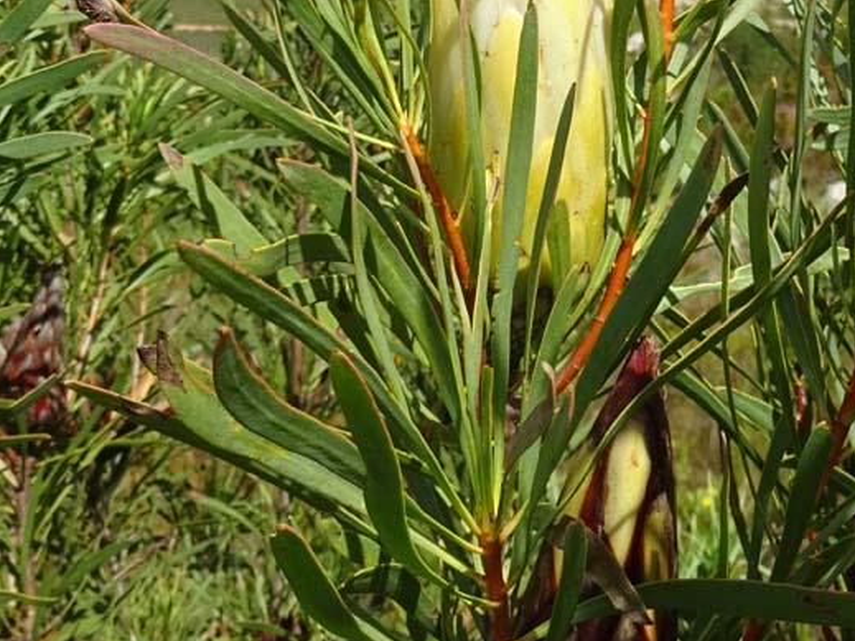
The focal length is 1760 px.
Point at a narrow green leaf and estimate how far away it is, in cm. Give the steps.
Position in the image: (376, 463)
Edges: (341, 353), (412, 572)
Size in the image = √((412 − 341)² + (572 − 353)²) = 230 px
True size ≈ 4.3 cm
Distance = focal length × true size / size in the image = 1760 × 4.3 / 230 = 32.9 cm
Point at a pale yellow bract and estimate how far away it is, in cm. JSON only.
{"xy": [493, 18], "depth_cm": 38.9}
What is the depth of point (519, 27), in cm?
39.0
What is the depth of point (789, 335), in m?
0.416
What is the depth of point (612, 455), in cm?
41.7
